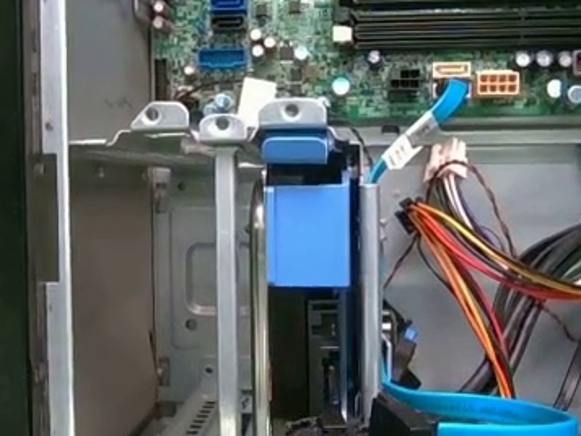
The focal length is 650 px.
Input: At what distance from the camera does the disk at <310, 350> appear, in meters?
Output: approx. 0.170 m
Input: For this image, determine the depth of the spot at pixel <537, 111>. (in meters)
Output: approx. 0.295 m
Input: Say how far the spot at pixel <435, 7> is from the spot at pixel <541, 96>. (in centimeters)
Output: approx. 6.4 cm
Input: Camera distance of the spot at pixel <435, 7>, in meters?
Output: approx. 0.293 m
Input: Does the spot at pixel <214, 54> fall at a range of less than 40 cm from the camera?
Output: yes
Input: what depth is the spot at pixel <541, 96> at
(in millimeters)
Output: approx. 293 mm
